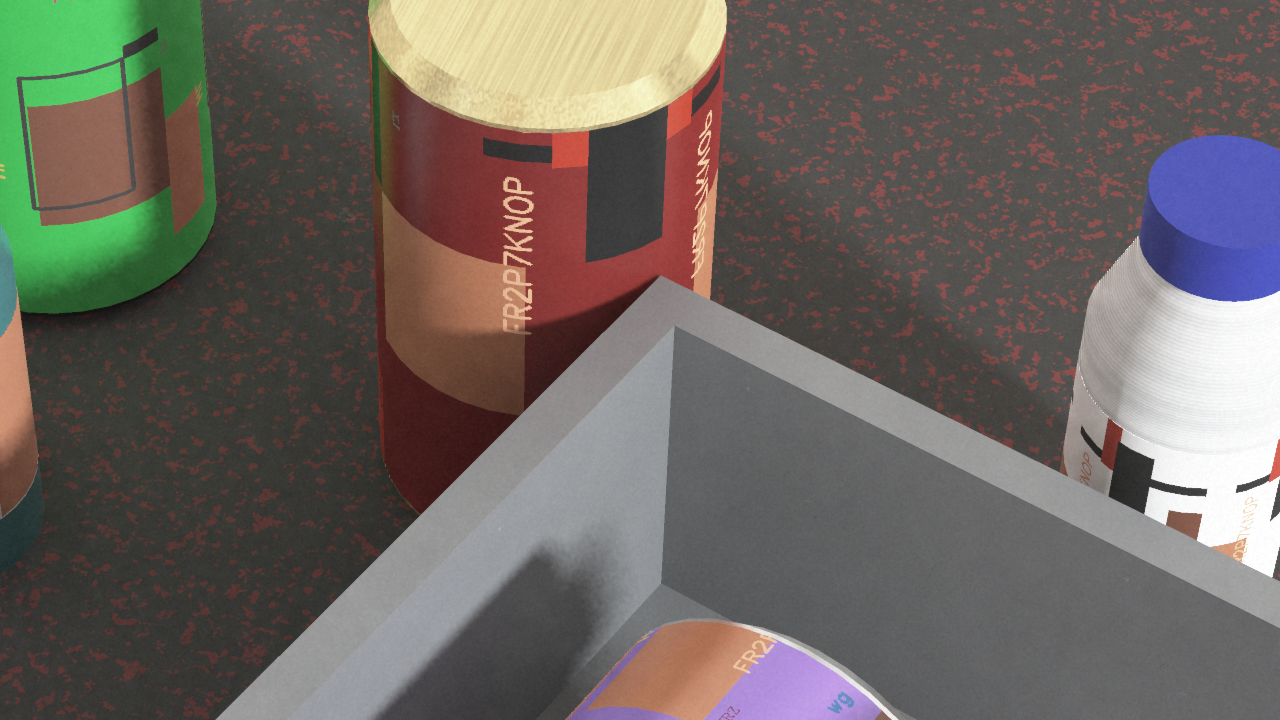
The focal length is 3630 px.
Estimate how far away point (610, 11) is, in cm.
66.1
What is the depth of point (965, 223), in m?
0.80
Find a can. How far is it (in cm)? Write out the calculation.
Position in the image: (526, 200)
Endpoints: (375, 258), (712, 258)
Size in the image = 712 - 375 = 337 px
Physical size ~ 6.5 cm
Distance from the camera = focal length * physical size / size in the image = 3630 * 6.5 / 337 = 70.0 cm
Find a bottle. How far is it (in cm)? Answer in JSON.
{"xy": [1190, 355], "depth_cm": 65.2}
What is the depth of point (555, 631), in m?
0.69
